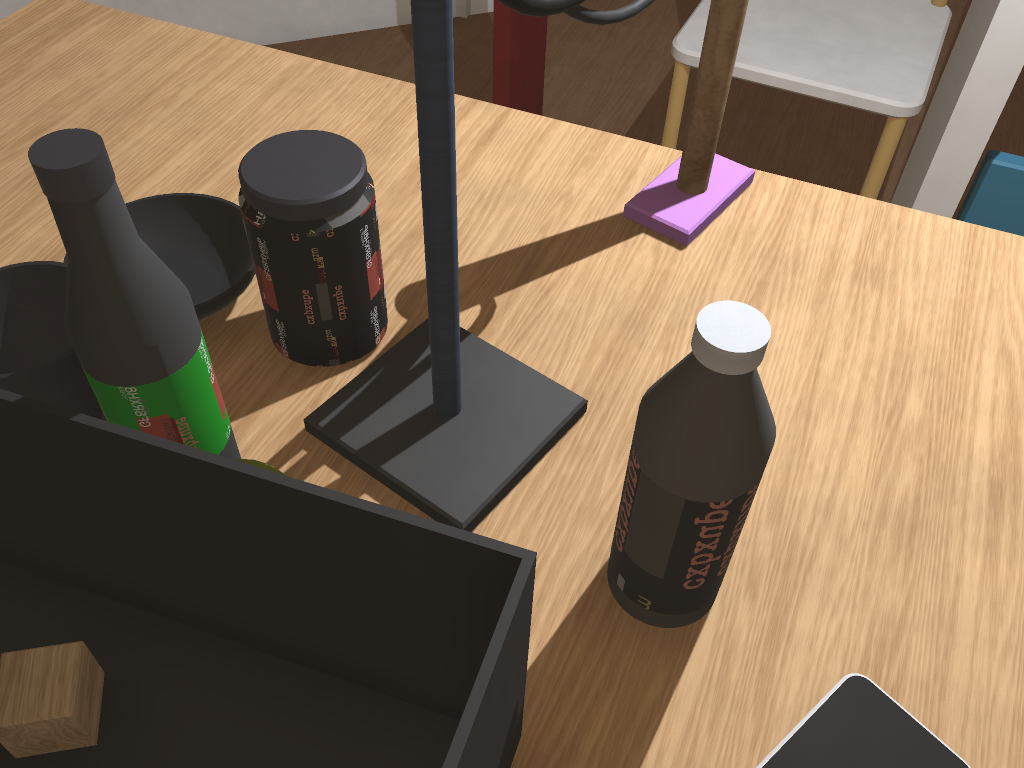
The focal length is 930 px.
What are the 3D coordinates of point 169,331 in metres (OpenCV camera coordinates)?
(-0.164, -0.025, 0.447)

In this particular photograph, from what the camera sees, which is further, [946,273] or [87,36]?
[87,36]

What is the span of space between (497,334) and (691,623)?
24.4cm

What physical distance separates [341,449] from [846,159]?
1.972 m

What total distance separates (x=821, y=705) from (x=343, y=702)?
240mm

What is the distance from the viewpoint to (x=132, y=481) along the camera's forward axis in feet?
1.285

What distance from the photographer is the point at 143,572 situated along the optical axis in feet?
1.508

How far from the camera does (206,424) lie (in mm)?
501

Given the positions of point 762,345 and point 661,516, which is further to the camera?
point 661,516

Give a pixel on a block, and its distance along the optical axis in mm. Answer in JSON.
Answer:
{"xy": [49, 699], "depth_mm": 426}

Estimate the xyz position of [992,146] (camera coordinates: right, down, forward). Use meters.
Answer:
(1.175, -0.581, 2.276)

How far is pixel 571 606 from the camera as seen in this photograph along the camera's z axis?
51.0cm

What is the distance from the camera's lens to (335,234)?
1.774 feet

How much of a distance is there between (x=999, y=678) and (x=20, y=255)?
2.293ft

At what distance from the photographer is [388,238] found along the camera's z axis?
71.5cm

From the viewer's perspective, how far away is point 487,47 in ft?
8.315

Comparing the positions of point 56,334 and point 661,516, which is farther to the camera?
point 56,334

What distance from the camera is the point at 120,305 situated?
428 mm
